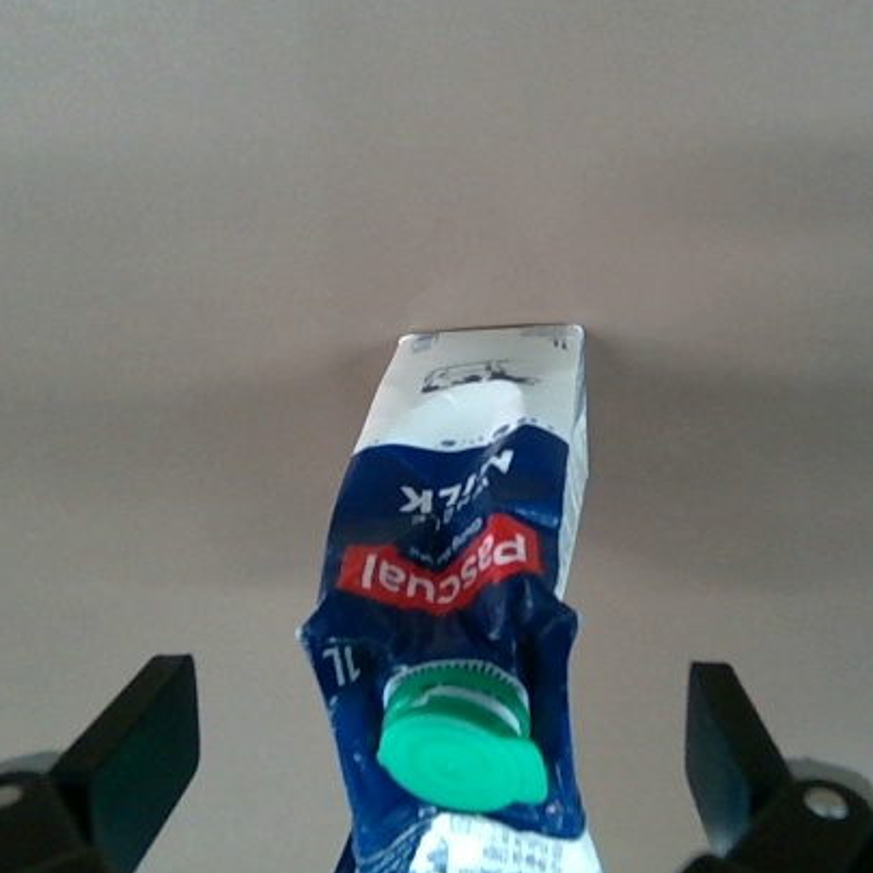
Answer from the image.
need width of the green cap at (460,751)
About 0.029 m
